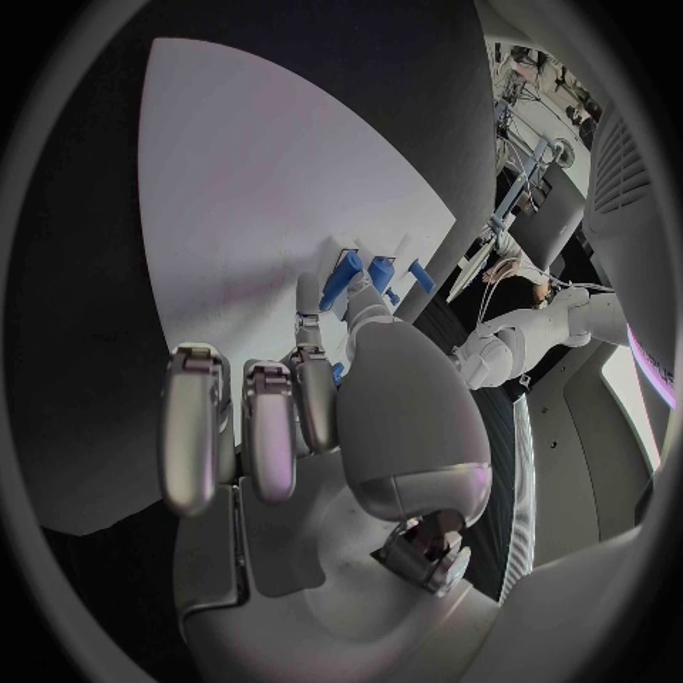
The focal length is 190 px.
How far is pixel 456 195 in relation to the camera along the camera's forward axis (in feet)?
0.73

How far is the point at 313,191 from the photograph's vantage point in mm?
96

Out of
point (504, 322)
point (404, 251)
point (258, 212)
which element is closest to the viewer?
point (258, 212)

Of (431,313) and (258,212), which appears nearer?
(258,212)

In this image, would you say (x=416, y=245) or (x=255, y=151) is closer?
(x=255, y=151)

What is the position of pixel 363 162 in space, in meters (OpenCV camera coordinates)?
(0.017, -0.091, 0.102)

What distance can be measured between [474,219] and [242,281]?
1.758 feet

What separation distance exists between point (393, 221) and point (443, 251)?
0.902 feet

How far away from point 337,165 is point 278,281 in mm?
71

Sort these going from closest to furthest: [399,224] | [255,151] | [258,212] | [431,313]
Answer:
[255,151] < [258,212] < [399,224] < [431,313]

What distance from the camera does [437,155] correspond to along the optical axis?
138 millimetres

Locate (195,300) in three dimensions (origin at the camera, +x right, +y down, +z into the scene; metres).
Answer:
(-0.078, -0.017, 0.088)

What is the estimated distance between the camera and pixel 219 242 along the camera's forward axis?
0.08m

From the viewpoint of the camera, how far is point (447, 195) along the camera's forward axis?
204 mm

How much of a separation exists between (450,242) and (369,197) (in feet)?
1.11

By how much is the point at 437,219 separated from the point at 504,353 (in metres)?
0.25

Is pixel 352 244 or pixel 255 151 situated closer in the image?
pixel 255 151

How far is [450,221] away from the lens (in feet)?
0.88

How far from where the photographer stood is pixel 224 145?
5.2 centimetres

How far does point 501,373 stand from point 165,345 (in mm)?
484

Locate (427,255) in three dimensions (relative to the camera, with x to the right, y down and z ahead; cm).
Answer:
(15.8, -11.8, 29.7)

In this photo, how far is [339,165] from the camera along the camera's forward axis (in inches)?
3.68

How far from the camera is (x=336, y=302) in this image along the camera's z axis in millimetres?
177
